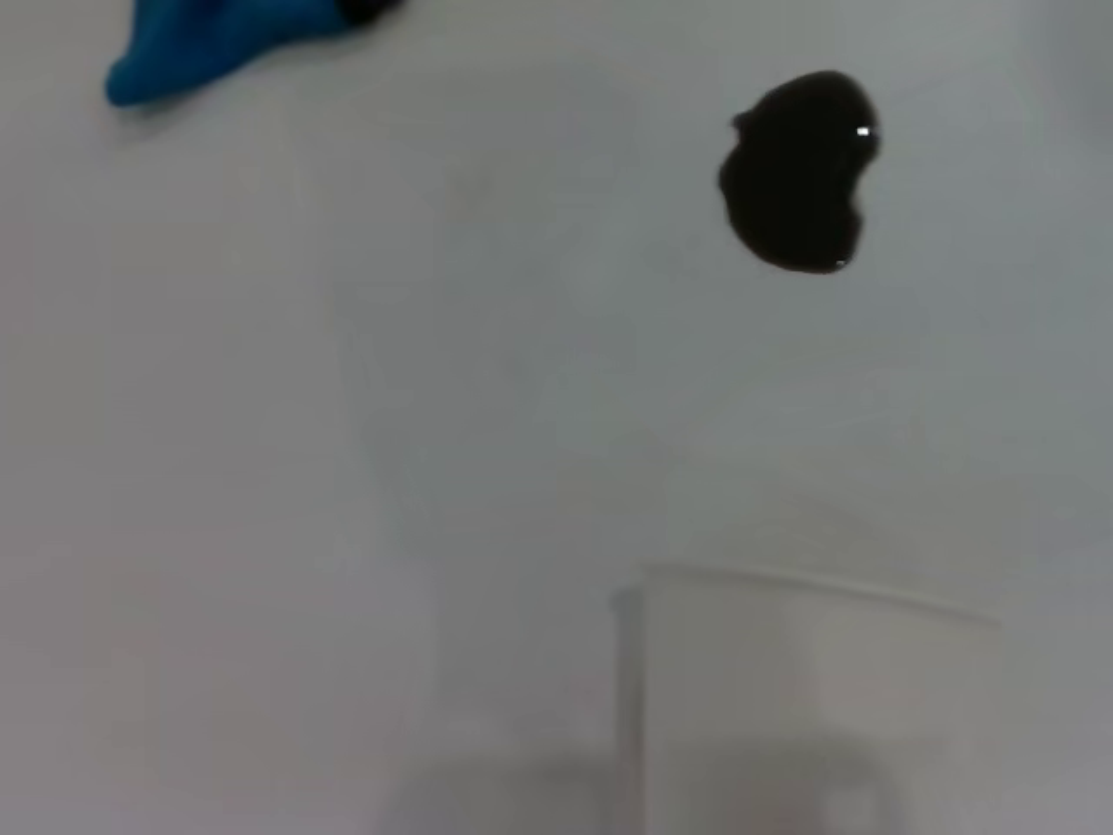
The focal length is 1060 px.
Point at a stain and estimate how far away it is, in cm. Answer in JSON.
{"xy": [800, 171], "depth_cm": 28.3}
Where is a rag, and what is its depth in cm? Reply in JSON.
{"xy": [200, 49], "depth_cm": 34.7}
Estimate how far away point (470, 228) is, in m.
0.31
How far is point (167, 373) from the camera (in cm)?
32.7
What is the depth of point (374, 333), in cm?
31.0
